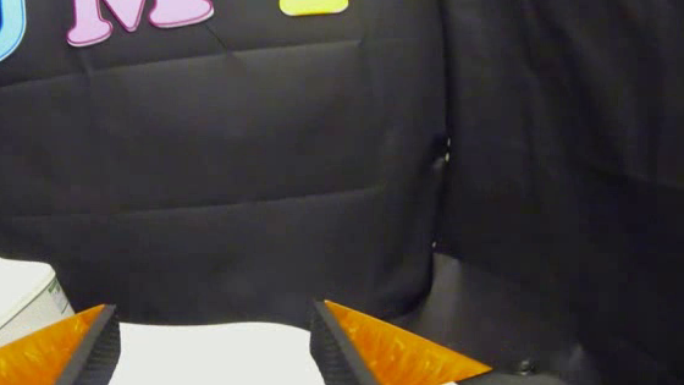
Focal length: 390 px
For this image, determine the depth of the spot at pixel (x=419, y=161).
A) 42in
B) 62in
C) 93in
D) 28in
A) 42in

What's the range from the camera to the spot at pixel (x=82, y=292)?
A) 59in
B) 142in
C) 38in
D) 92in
C) 38in

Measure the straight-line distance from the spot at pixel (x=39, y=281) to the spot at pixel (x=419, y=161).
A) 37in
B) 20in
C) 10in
A) 37in

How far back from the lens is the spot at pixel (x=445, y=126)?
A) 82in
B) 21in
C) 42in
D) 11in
C) 42in

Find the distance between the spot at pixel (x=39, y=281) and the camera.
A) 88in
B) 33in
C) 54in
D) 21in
D) 21in

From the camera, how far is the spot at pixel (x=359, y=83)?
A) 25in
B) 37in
B) 37in

